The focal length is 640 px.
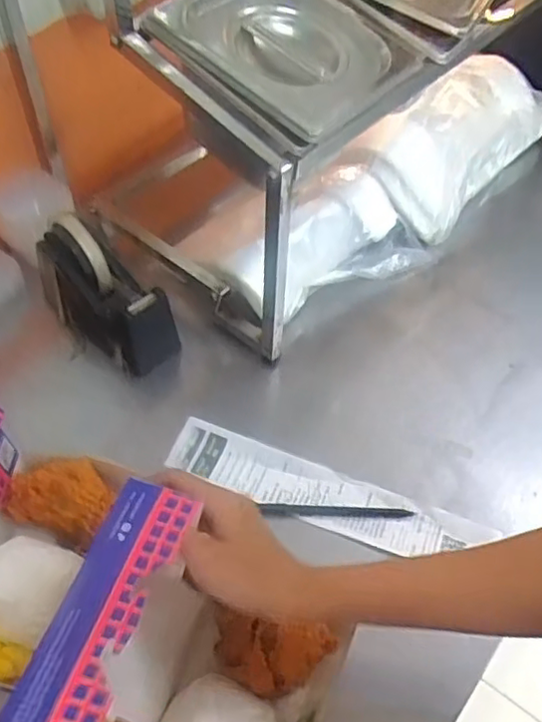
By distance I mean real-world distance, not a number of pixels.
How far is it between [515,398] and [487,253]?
0.223 m

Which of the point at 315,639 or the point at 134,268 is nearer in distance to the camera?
the point at 315,639

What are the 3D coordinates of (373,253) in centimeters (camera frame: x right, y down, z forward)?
(11.2, -11.7, 71.9)

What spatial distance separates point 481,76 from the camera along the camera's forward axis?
817 mm

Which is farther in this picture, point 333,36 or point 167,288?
point 167,288

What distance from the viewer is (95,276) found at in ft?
2.060

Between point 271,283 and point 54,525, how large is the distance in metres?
0.277

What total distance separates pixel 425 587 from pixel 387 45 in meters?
0.442

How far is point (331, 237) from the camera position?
0.707 metres

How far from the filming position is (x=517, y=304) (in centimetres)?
72.1

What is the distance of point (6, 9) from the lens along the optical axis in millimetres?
602

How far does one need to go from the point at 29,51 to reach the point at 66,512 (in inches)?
17.35

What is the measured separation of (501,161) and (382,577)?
2.056ft

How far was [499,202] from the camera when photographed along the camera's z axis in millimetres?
834

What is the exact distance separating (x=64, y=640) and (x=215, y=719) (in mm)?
127

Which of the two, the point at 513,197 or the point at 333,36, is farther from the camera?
the point at 513,197

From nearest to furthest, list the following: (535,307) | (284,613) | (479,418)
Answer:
(284,613) → (479,418) → (535,307)

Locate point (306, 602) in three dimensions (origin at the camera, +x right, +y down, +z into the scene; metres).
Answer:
(0.022, 0.147, 0.379)

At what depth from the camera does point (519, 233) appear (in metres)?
0.803

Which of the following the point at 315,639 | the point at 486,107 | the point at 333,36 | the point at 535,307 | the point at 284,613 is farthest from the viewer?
the point at 486,107

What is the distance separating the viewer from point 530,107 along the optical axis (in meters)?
0.838

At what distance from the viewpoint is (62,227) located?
0.620 m

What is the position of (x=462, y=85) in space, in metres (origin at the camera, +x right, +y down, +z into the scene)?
(0.224, -0.320, 0.782)
